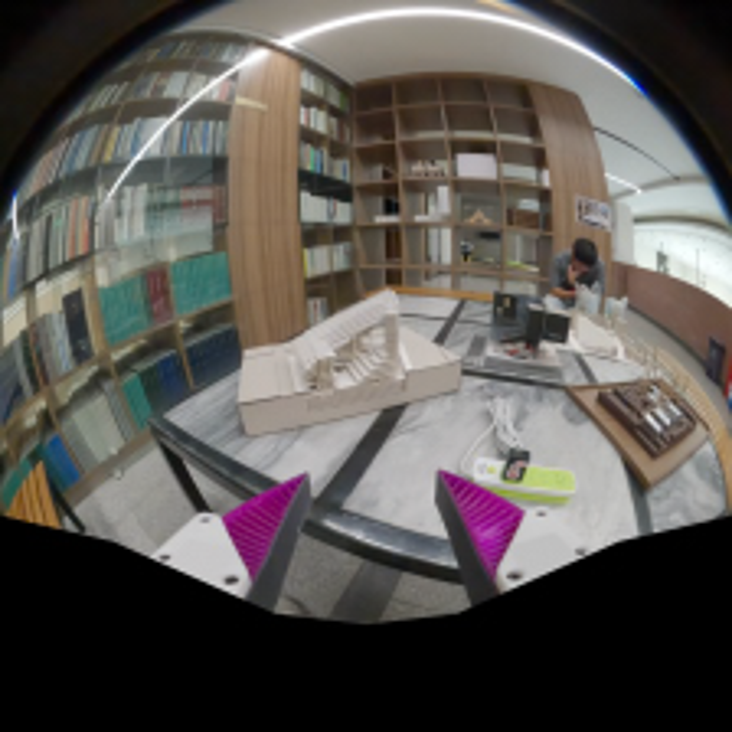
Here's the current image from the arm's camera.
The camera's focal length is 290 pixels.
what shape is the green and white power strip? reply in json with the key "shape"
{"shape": "rectangular"}
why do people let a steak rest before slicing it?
resting lets the juices settle back into the meat so fewer run out when you cut it.
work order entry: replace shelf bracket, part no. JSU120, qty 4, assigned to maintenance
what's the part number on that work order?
it's JSU120
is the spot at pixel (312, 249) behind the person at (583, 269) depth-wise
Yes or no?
yes
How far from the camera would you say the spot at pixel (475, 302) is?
1.79 m
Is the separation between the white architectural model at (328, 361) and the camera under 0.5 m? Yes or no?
no
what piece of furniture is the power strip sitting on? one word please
table
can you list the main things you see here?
there's a marble-look table with architectural models and a power strip on it, shelves full of books, and a person in the background.
